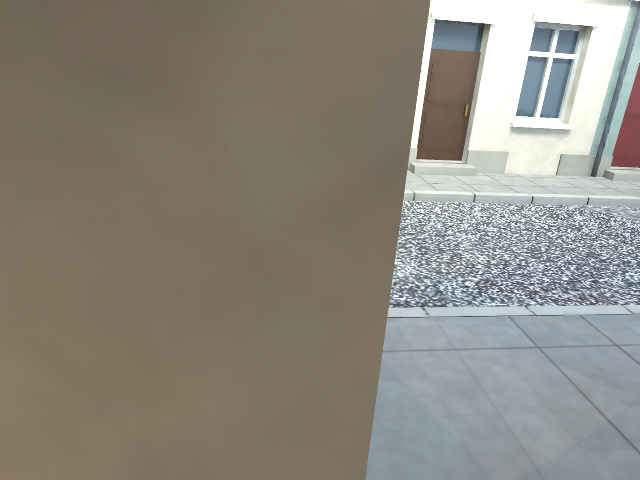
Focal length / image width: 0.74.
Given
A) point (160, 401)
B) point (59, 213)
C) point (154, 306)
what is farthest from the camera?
point (160, 401)

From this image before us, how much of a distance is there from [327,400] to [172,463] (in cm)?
34.1

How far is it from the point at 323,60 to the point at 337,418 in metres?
0.692

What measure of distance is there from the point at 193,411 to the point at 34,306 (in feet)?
1.135

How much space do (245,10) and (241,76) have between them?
90 mm

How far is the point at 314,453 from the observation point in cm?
101.0

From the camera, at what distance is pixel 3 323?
804mm

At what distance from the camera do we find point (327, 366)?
92.9 cm

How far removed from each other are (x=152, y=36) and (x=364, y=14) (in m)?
0.307

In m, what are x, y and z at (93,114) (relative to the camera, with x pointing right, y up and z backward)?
(-0.334, 0.185, -0.701)

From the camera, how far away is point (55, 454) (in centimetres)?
92.0

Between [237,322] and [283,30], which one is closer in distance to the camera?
[283,30]

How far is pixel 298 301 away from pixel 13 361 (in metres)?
0.509

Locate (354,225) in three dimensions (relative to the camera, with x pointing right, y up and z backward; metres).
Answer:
(0.060, 0.025, -0.825)

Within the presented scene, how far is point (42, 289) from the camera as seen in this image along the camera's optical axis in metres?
0.791

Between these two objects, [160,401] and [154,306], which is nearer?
[154,306]

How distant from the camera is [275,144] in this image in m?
0.754

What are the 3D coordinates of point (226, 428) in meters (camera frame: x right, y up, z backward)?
(-0.187, -0.377, -0.953)

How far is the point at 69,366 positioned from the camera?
85.2cm

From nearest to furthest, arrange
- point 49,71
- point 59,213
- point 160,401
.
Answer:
point 49,71 → point 59,213 → point 160,401

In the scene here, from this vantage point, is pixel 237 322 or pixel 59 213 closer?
pixel 59 213

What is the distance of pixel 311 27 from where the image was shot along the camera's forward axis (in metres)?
0.698

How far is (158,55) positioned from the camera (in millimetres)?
684
